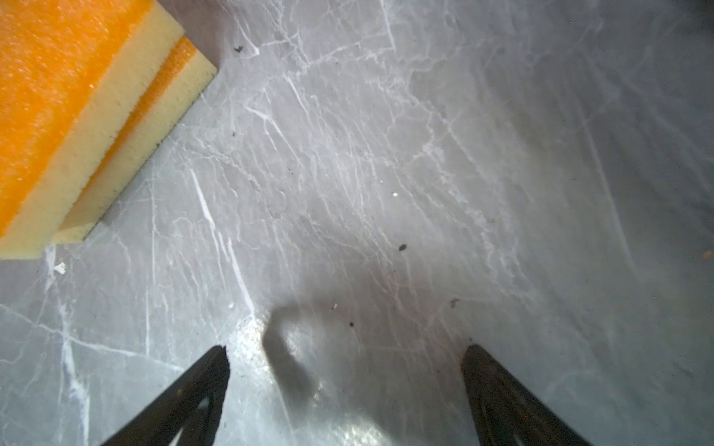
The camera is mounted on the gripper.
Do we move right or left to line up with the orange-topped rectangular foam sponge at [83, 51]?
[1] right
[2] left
2
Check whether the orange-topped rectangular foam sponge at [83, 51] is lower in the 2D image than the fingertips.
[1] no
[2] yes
1
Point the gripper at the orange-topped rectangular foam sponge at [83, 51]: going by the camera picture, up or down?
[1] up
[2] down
1
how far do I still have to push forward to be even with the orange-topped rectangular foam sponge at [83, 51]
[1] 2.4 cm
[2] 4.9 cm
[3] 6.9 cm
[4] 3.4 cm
2
